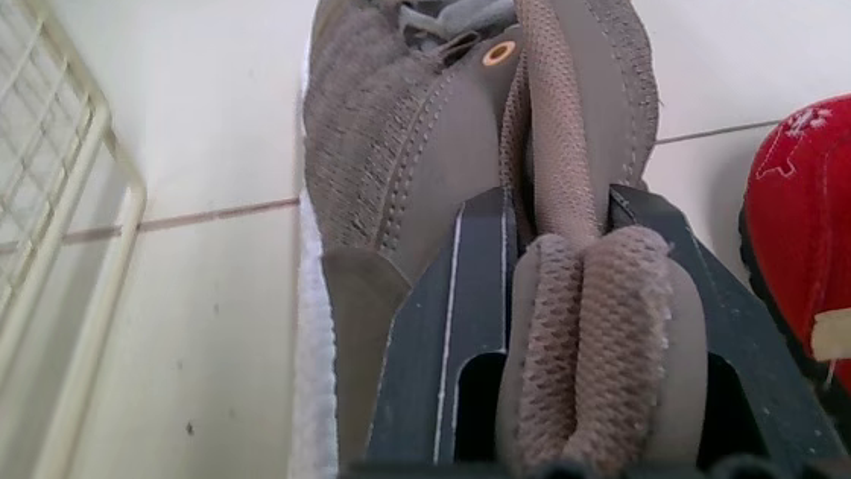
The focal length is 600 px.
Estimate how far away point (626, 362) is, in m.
0.058
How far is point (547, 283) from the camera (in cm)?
6.6
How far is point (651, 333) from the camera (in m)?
0.059
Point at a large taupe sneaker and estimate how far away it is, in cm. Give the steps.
Pixel: (480, 57)
Opposite edges: (308, 182), (653, 140)
Size in the image = sqrt((653 - 308)^2 + (182 - 140)^2) = 348 px
True size: about 7.1 cm
Depth = focal length * true size / size in the image = 600 * 7.1 / 348 = 12.2 cm
